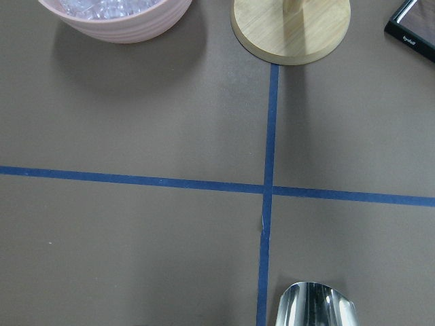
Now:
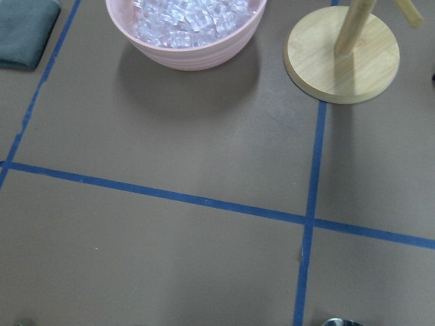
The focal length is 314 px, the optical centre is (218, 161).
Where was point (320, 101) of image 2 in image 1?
[272, 64]
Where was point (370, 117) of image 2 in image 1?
[323, 76]
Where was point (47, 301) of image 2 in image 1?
[6, 301]
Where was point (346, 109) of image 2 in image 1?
[299, 69]
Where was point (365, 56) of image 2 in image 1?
[314, 12]
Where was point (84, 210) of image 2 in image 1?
[34, 204]
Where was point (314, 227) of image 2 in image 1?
[273, 195]
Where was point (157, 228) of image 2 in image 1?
[113, 214]
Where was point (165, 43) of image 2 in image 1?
[98, 15]
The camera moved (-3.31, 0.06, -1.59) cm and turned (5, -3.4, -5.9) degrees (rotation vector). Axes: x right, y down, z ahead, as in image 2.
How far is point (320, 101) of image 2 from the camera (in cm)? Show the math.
Match in image 1: (272, 64)
Lens distortion: small
Without the rotation = (272, 64) rotated by (-5, 3.4, 5.9) degrees = (298, 99)
Disparity in x = 298 - 320 = -22 px
Pixels from centre = 298 - 218 = 80 px
Depth = (focal length * move right - pixels from centre * move ahead) / disparity = (314 * (-3.31) - 80 * (-1.59)) / (-22) = (-1039.34 - (-127.2)) / (-22) = -912.14 / (-22) = 41.5 cm
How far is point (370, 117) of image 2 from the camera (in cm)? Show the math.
Match in image 1: (323, 76)
Lens distortion: small
Without the rotation = (323, 76) rotated by (-5, 3.4, 5.9) degrees = (349, 115)
Disparity in x = 349 - 370 = -21 px
Pixels from centre = 349 - 218 = 131 px
Depth = (focal length * move right - pixels from centre * move ahead) / disparity = (314 * (-3.31) - 131 * (-1.59)) / (-21) = (-1039.34 - (-208.29)) / (-21) = -831.05 / (-21) = 39.6 cm
